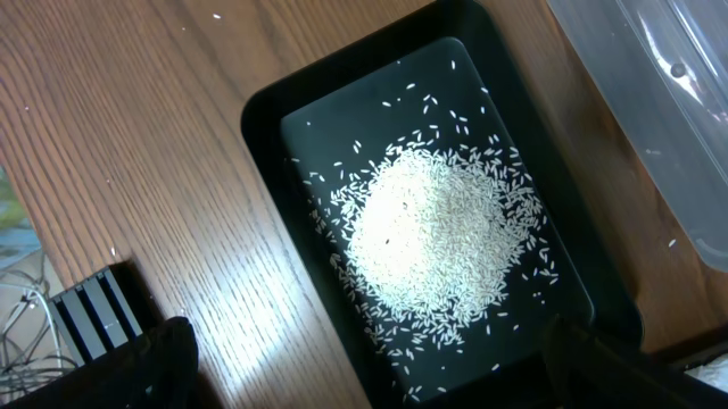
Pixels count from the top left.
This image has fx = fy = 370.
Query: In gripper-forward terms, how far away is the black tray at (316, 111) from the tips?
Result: about 8.7 in
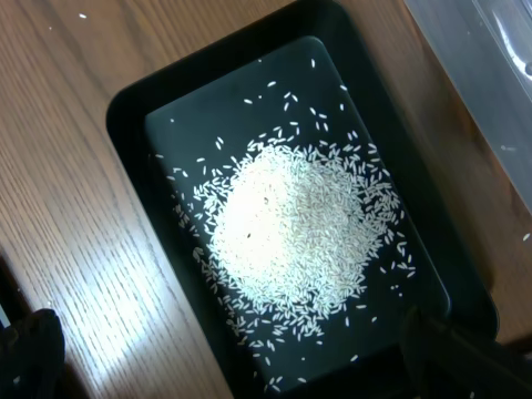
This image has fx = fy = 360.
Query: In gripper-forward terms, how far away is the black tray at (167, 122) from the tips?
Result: about 8.5 in
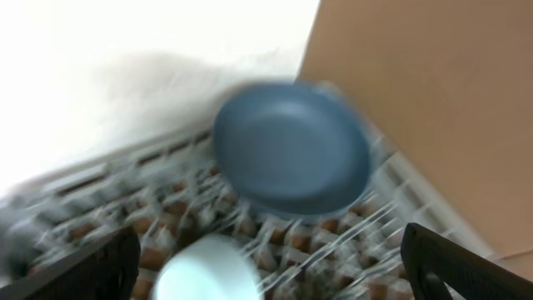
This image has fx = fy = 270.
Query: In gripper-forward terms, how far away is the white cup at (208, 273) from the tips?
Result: about 4.4 in
